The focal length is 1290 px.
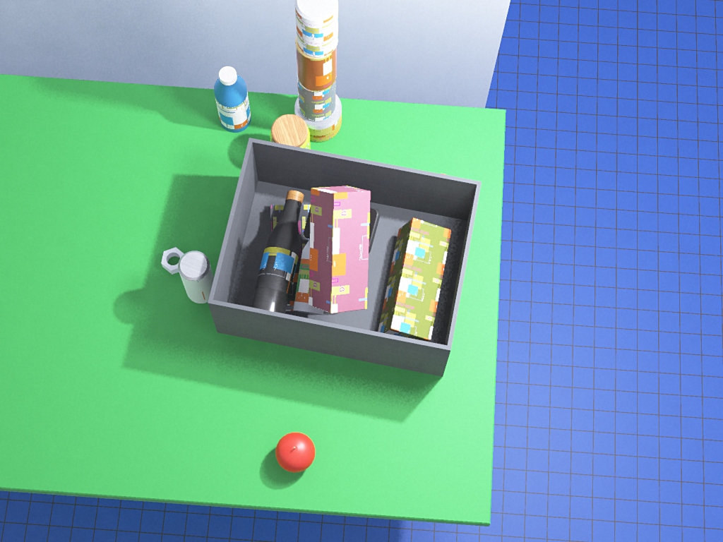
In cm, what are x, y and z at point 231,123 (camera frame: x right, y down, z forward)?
(-23.5, -26.7, 233.9)

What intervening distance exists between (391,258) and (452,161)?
0.731 ft

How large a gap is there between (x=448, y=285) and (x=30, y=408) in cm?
75.3

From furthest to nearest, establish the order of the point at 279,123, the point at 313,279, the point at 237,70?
the point at 237,70
the point at 279,123
the point at 313,279

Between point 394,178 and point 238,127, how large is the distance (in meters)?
0.33

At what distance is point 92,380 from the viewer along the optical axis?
2217 mm

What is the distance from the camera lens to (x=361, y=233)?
6.819ft

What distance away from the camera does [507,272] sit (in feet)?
9.77

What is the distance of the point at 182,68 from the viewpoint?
2.95m

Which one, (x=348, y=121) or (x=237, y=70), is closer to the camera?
(x=348, y=121)

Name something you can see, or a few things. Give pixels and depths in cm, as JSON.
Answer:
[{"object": "bottle", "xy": [232, 101], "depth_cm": 225.7}, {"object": "nut", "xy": [168, 256], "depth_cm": 228.0}]

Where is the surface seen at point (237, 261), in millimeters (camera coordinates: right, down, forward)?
(-219, -17, 2279)

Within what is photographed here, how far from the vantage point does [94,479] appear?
7.091 ft

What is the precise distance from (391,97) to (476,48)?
313mm

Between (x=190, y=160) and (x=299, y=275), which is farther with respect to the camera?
(x=190, y=160)

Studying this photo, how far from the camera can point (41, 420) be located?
7.195 ft

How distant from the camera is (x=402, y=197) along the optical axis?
2.28 m

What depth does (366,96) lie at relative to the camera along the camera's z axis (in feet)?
9.89
